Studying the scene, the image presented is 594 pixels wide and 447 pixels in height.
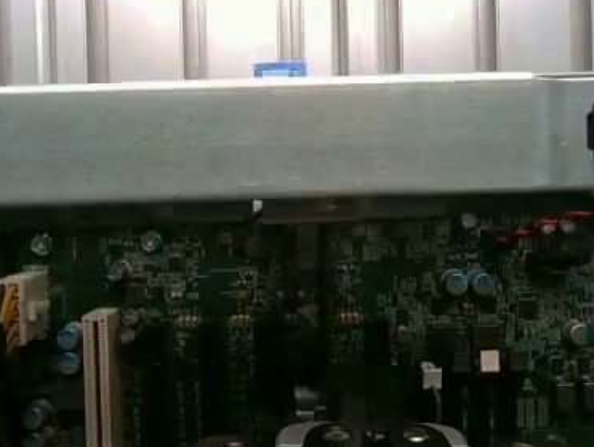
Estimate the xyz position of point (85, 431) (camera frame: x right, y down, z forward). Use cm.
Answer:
(-7.6, 7.5, 23.5)

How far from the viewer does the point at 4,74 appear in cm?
25.5

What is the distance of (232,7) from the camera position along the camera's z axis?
25.1 cm

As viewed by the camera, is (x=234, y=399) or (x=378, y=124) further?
(x=234, y=399)

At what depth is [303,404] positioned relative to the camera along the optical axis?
9.41 inches

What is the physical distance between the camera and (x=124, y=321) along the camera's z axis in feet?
0.760

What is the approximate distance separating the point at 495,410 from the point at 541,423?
0.76 inches

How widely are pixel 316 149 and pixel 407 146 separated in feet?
0.042

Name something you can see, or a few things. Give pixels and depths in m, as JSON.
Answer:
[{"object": "motherboard", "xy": [567, 332], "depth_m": 0.232}]

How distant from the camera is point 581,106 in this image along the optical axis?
86 mm

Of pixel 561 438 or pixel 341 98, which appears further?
pixel 561 438

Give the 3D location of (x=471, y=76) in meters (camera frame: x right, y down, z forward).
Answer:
(0.025, -0.021, 0.086)

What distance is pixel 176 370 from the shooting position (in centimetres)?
24.3

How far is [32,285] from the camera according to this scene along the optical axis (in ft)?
0.754

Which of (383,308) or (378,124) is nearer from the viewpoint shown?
(378,124)

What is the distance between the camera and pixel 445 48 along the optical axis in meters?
0.249

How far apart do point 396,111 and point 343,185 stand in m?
0.013
